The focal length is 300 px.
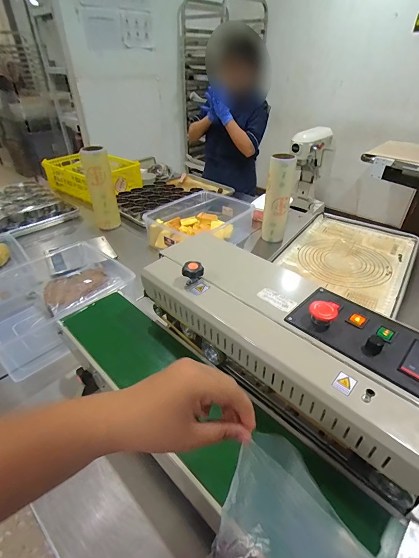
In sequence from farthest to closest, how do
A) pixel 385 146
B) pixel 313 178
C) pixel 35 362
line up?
pixel 313 178
pixel 385 146
pixel 35 362

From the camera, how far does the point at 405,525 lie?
34.8cm

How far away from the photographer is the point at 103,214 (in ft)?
3.942

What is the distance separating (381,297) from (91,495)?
0.859m

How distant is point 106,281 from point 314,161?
87.33 inches

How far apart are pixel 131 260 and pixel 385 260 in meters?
0.920

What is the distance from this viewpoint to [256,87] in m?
1.406

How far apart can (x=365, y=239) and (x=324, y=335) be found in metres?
0.900

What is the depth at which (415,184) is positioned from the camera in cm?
234.8

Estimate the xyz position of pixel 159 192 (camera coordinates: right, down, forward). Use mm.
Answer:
(-248, -427, 1479)

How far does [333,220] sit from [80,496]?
125.8cm

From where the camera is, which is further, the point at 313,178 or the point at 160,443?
the point at 313,178

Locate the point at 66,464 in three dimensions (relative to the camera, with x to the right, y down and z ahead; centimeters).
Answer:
(-11.7, 15.3, 24.6)

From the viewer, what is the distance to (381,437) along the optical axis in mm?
329

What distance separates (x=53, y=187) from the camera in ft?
5.074

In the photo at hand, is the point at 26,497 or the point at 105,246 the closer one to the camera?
the point at 26,497

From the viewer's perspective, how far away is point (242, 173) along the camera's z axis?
1.634m

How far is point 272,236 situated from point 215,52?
1.000m

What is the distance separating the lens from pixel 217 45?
1.424 m

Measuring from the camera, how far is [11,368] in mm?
699

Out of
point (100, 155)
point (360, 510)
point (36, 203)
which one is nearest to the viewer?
point (360, 510)

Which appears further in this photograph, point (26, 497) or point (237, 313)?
point (237, 313)

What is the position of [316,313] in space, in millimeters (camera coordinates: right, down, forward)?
(155, 50, 434)
